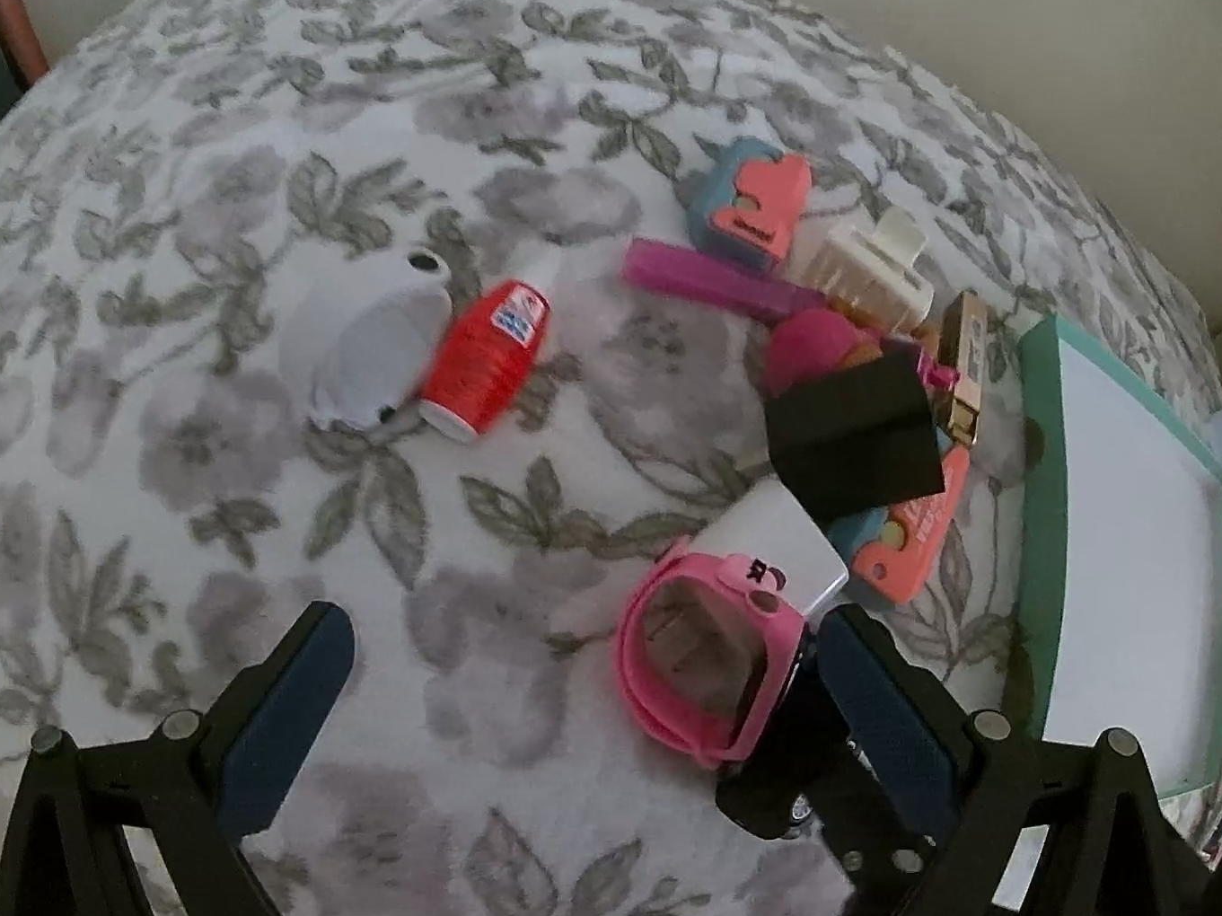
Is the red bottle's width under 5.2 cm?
Yes.
